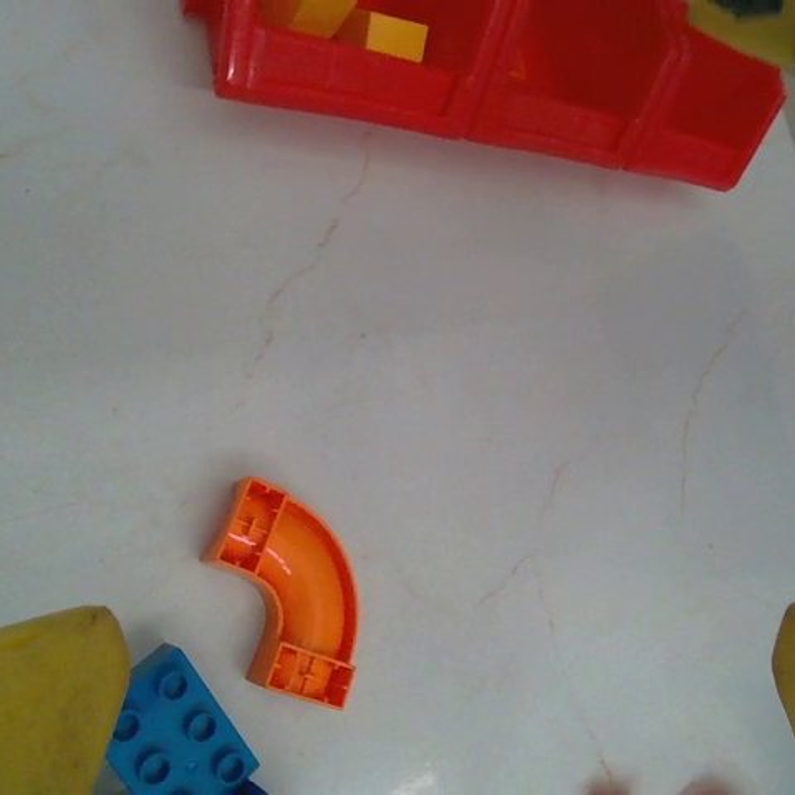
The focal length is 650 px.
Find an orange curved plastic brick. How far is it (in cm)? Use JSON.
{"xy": [274, 542], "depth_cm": 23.5}
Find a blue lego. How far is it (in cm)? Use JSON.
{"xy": [174, 746], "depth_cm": 19.6}
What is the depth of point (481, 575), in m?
0.297
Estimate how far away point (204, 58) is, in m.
0.275
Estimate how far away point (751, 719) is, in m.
0.385
